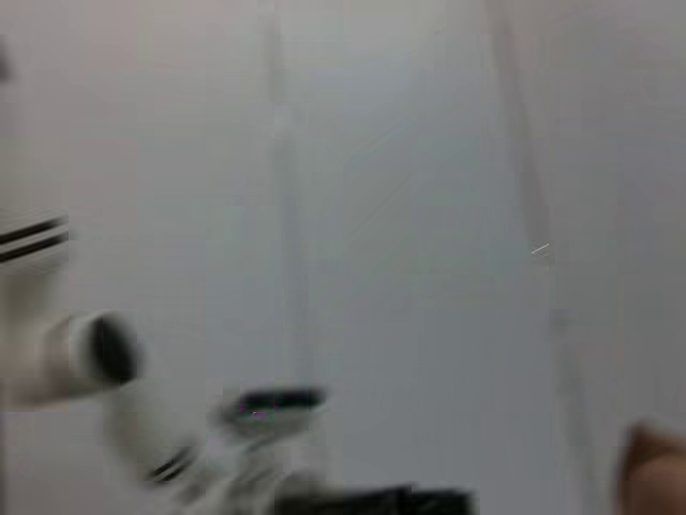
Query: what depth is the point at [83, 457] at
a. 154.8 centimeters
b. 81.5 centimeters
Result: b
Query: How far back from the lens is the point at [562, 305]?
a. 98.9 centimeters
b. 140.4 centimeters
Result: a
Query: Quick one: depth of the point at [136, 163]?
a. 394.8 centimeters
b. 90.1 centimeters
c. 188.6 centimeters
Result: b
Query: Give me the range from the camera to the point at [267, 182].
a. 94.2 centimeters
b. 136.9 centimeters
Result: a
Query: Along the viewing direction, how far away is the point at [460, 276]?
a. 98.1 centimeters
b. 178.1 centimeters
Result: a
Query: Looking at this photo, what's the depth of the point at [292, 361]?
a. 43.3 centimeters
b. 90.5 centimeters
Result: b
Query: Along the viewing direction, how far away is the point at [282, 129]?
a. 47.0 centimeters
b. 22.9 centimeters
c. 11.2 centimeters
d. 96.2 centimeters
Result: d
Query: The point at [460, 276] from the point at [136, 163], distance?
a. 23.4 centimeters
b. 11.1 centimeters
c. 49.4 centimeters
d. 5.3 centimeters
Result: c
